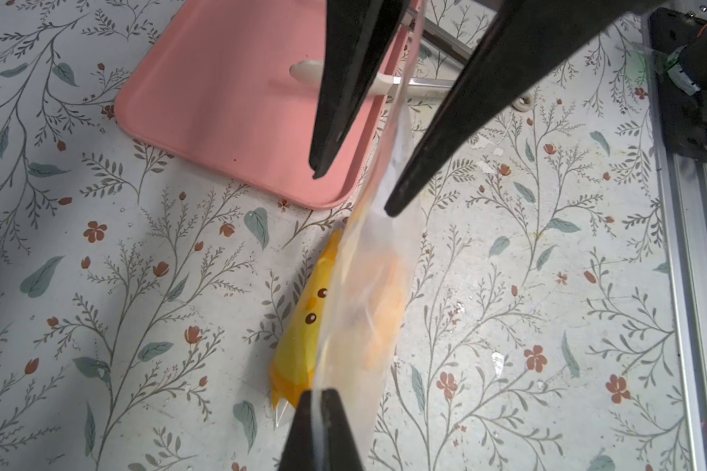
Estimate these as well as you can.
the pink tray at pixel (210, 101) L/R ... Left.
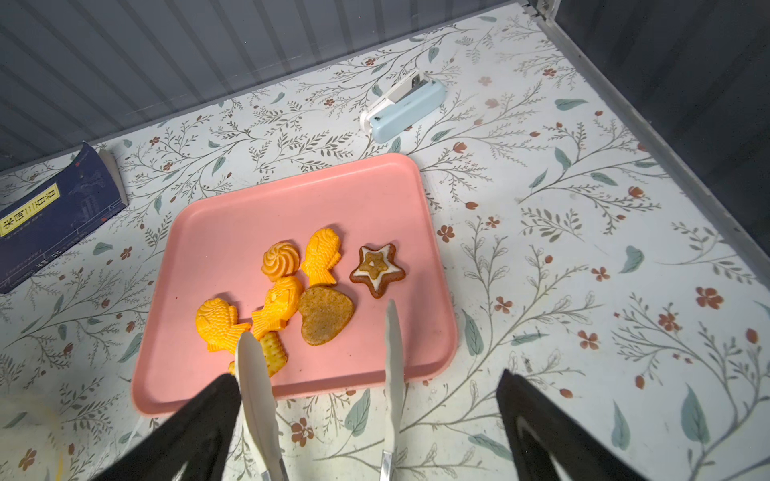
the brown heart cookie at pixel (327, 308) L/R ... Left.
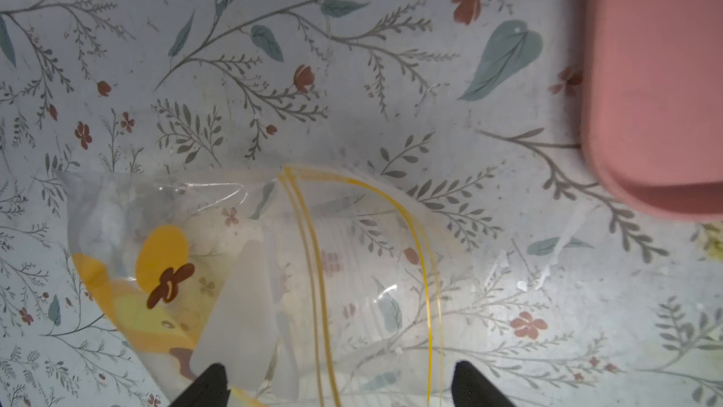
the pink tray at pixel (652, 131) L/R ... Right.
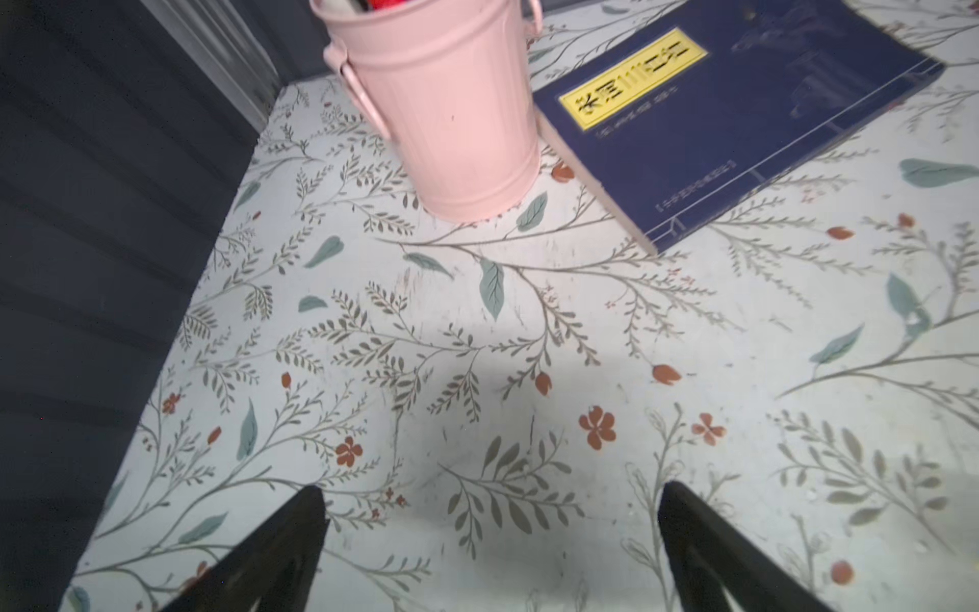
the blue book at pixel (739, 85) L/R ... Right.
